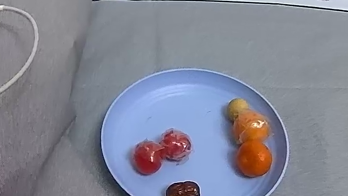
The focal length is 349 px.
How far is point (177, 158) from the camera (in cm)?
35.9
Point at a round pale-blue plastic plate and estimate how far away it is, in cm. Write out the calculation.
Pixel: (145, 102)
Edges: (101, 130), (290, 153)
Apparent span = sqrt((290 - 101)^2 + (153 - 130)^2) = 190 px
Physical span: about 20.3 cm
Distance from the camera = focal length * physical span / apparent span = 349 * 20.3 / 190 = 37.3 cm
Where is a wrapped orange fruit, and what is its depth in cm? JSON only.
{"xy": [251, 127], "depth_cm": 36.9}
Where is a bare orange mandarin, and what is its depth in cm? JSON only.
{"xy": [254, 158], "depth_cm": 35.0}
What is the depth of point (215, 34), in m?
0.518
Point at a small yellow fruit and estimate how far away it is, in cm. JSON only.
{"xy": [237, 108], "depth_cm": 39.6}
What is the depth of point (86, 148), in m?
0.370
